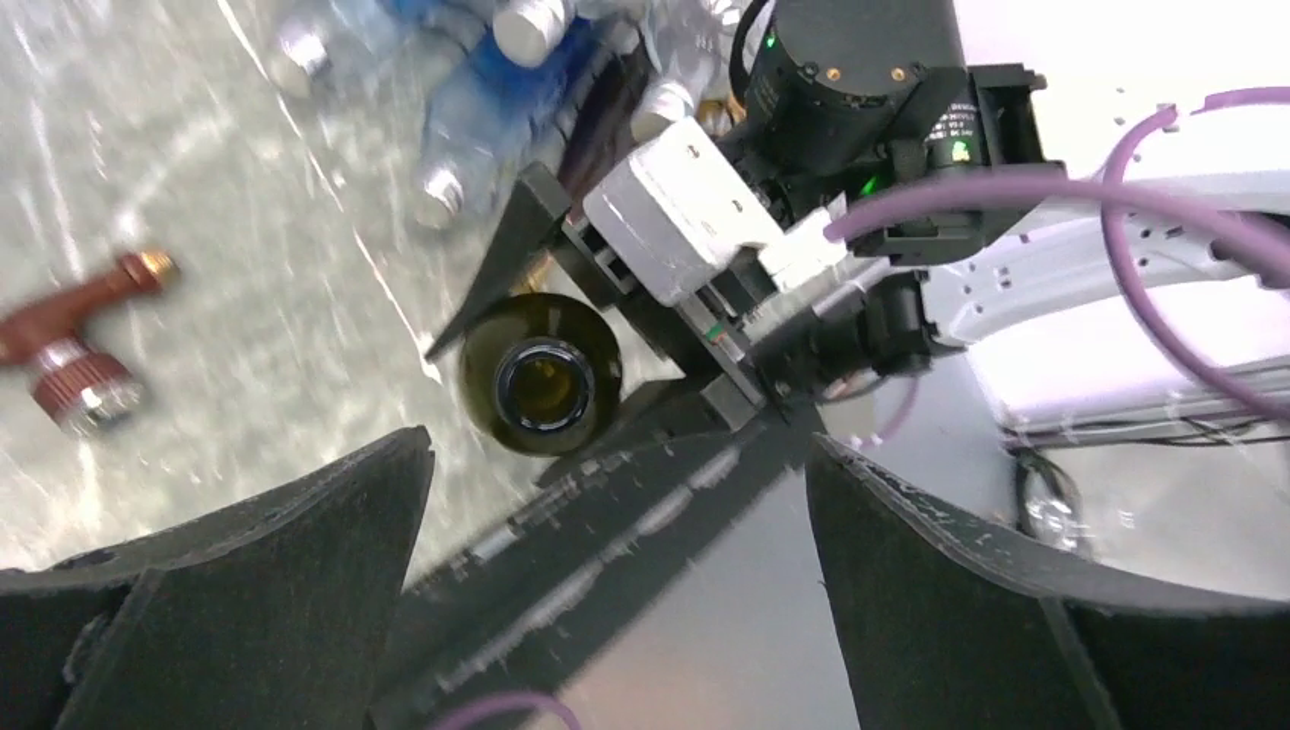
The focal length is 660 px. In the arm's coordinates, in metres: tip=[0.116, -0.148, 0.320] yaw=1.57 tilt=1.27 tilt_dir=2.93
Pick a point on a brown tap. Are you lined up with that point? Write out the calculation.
Brown tap: at (87, 391)
Going straight down, the gripper lands at: (343, 529)
Offset right in the picture ≈ -0.131 m
Offset up in the picture ≈ 0.056 m
Picture right, in the arm's axes = (cos(yaw), sin(yaw)) = (cos(1.57), sin(1.57)) = (0.001, 1.000)
Picture up, in the arm's axes = (-sin(yaw), cos(yaw)) = (-1.000, 0.001)
Move = offset right * picture right + offset up * picture up = -0.131 * (0.001, 1.000) + 0.056 * (-1.000, 0.001) = (-0.056, -0.131) m
Target = tip + move = (0.116, -0.148) + (-0.056, -0.131) = (0.060, -0.279) m
Length of the move = sqrt((-0.056)^2 + (-0.131)^2) = 0.142 m
Lined up (within 0.02 m)? 0.142 >= 0.02, so no
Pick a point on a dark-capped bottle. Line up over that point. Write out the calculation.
Dark-capped bottle: at (539, 368)
Going straight down, the gripper lands at: (343, 529)
Offset right in the picture ≈ 0.031 m
Offset up in the picture ≈ 0.055 m
Picture right, in the arm's axes = (cos(yaw), sin(yaw)) = (cos(1.57), sin(1.57)) = (0.001, 1.000)
Picture up, in the arm's axes = (-sin(yaw), cos(yaw)) = (-1.000, 0.001)
Move = offset right * picture right + offset up * picture up = 0.031 * (0.001, 1.000) + 0.055 * (-1.000, 0.001) = (-0.055, 0.031) m
Target = tip + move = (0.116, -0.148) + (-0.055, 0.031) = (0.061, -0.117) m
Length of the move = sqrt((-0.055)^2 + 0.031^2) = 0.063 m
Lined up to begin with (within 0.02 m)? 0.063 >= 0.02, so no
